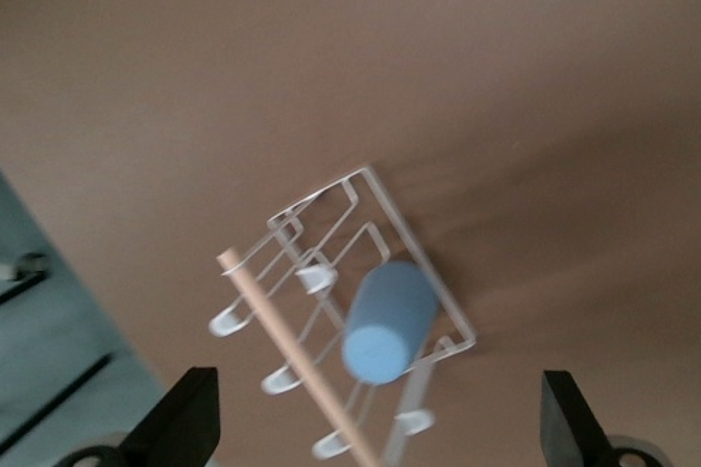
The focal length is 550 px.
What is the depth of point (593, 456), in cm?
11.2
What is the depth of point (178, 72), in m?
0.565
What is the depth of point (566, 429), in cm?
12.2
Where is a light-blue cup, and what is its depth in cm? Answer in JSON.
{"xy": [395, 301], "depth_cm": 47.7}
